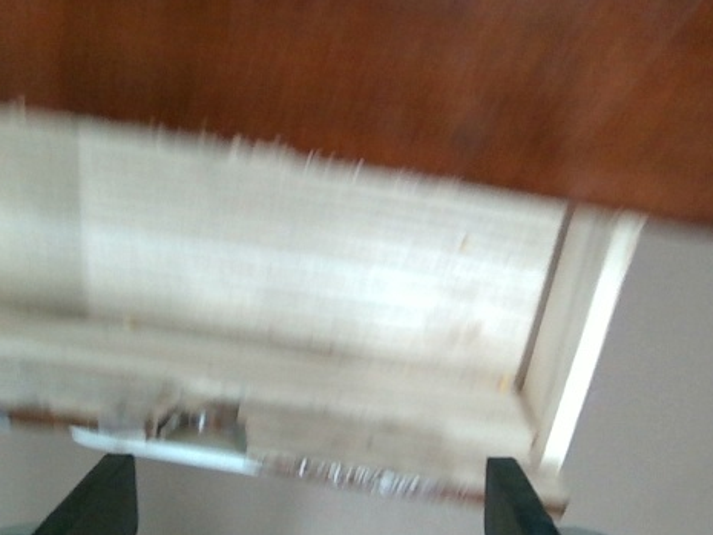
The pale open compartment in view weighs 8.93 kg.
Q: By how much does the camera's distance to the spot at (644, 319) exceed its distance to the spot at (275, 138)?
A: 23.5 centimetres
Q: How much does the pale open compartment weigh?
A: 8.93 kg
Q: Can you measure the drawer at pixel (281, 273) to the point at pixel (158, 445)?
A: 9.8 centimetres
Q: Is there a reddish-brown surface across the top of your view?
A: Yes, there is.
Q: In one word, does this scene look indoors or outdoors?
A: Indoors
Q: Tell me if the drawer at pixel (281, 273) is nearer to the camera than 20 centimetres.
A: no
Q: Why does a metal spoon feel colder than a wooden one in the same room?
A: Metal conducts heat away from your hand faster than wood does.
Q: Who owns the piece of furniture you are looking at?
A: Can't tell from the photo.
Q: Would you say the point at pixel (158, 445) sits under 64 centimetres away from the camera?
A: yes
